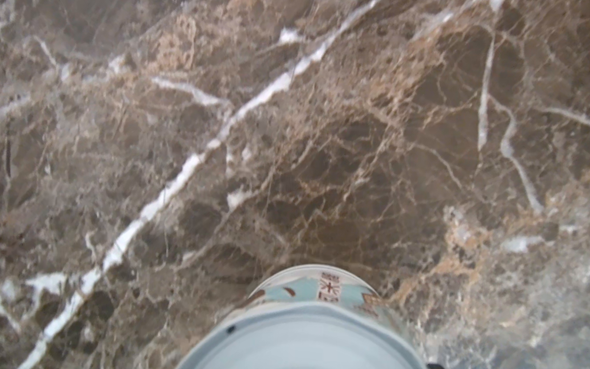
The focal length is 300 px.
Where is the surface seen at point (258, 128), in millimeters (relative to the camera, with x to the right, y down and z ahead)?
(-16, -23, 138)

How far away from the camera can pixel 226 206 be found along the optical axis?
13.6 centimetres

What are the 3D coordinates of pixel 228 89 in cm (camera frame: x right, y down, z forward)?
(-3.0, -3.9, 14.2)

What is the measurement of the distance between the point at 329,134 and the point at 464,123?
58 millimetres

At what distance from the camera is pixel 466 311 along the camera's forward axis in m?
0.12

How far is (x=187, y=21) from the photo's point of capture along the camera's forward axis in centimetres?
14.8

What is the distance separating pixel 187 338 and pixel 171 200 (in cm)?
5.9

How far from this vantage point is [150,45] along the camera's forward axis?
0.15 meters

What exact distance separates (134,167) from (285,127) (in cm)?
7.2

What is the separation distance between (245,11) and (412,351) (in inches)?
5.68

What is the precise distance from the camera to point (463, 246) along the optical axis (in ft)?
0.40

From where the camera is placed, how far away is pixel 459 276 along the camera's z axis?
0.12 meters

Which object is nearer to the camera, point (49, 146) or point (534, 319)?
point (534, 319)

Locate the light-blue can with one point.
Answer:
[312, 300]

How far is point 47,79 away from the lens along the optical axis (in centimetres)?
15.3

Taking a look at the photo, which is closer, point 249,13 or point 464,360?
point 464,360

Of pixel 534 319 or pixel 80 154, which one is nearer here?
pixel 534 319

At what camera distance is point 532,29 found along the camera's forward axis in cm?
12.8
